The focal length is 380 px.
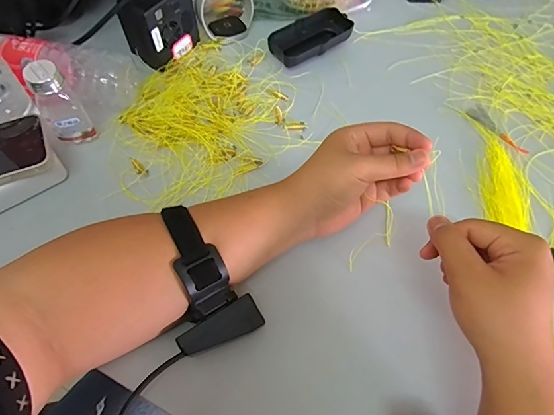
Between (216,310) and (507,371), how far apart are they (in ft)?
0.690

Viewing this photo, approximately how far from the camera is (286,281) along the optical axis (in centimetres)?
35.0

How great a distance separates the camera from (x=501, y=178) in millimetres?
406

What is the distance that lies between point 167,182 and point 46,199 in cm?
13.0

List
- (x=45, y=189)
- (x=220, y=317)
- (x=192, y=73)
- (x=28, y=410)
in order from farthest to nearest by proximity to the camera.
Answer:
(x=192, y=73) → (x=45, y=189) → (x=220, y=317) → (x=28, y=410)

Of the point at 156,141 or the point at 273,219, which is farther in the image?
the point at 156,141

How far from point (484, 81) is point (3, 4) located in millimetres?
568

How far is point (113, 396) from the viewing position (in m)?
0.446

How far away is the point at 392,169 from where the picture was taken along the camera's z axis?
312 millimetres

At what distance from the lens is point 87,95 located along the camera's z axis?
0.466 metres

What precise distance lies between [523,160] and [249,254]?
0.339 metres

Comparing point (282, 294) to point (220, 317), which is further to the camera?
point (282, 294)

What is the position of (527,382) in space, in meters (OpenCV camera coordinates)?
(0.154, 0.108, 0.218)

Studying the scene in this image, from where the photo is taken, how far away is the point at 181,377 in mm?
309

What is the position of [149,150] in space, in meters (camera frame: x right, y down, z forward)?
(-0.137, -0.058, 0.417)

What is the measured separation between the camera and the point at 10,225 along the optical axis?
400mm

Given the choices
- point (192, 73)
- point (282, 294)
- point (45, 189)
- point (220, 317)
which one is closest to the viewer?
point (220, 317)

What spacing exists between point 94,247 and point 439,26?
528 millimetres

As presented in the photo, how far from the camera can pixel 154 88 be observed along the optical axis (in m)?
0.466

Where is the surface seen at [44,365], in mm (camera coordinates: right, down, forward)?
(-168, 115, 264)

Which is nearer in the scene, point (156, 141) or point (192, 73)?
point (156, 141)

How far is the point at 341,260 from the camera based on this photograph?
14.09 inches

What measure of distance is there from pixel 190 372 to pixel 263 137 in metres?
0.261
